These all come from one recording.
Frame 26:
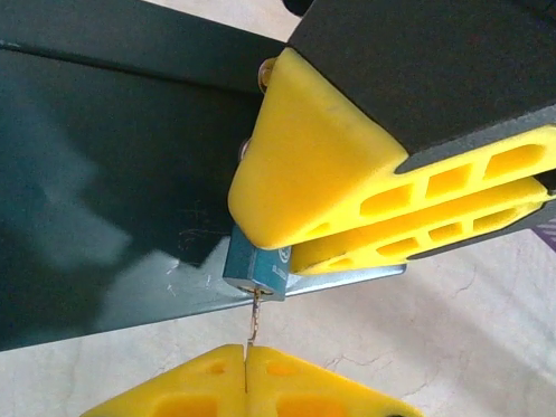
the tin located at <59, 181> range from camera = 0.084 metres
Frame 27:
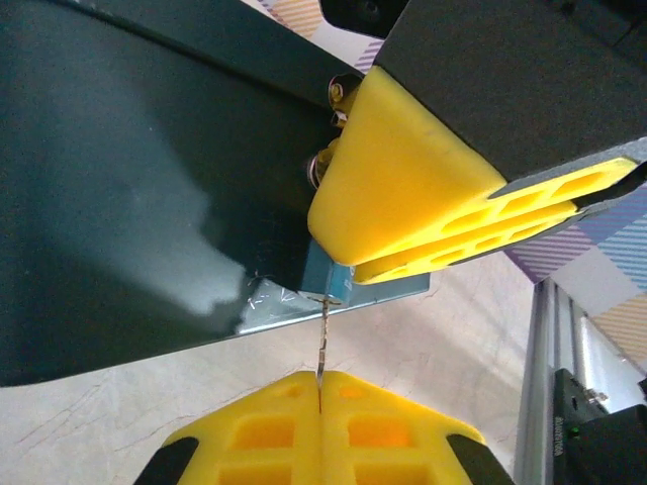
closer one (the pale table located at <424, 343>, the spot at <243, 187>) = the spot at <243, 187>
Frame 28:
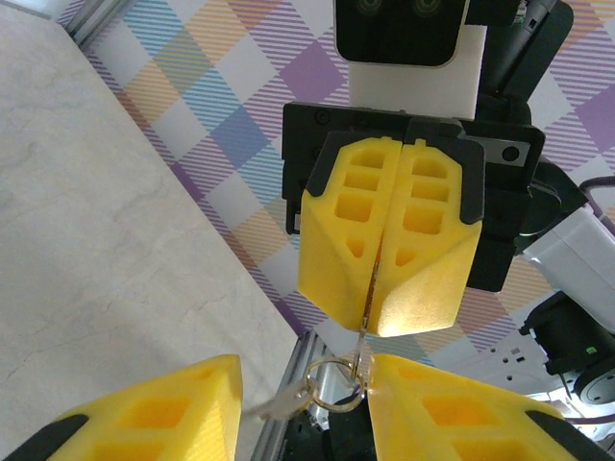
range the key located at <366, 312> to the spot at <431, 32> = 0.095 metres
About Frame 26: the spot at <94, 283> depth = 0.090 metres
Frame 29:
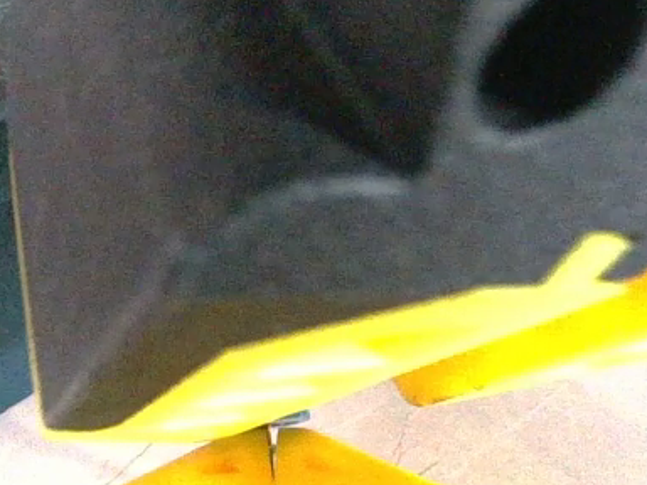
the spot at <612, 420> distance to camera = 0.136 metres
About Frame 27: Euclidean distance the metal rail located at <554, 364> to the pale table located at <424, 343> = 0.208 metres
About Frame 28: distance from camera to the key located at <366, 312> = 0.093 metres
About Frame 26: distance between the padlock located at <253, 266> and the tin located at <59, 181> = 0.043 metres
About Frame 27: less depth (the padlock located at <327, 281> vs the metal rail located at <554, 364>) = the padlock
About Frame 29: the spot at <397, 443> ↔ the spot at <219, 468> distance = 0.066 metres
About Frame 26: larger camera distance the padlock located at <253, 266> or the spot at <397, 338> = the spot at <397, 338>
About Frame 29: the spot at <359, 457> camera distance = 0.083 metres
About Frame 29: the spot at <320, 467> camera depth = 0.081 metres
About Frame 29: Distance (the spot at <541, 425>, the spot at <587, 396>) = 0.011 metres
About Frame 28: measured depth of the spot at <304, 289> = 0.116 metres
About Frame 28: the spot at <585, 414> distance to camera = 0.370 metres
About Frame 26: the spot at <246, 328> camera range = 0.227 metres
